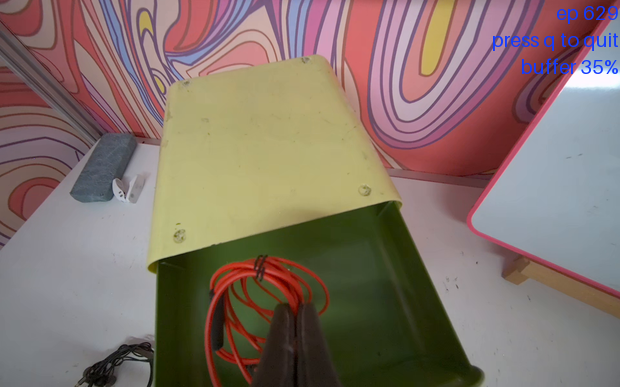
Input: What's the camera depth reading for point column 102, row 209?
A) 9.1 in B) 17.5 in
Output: B)
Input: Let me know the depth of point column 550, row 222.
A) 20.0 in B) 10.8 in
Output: B)
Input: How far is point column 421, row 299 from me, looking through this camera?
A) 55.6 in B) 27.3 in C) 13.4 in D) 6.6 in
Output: D)
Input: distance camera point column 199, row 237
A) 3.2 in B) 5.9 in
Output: B)
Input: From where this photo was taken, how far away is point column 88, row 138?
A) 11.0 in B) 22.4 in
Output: B)
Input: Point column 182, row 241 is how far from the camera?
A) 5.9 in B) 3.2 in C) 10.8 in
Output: A)
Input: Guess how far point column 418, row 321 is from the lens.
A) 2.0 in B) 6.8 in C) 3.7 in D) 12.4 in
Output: B)
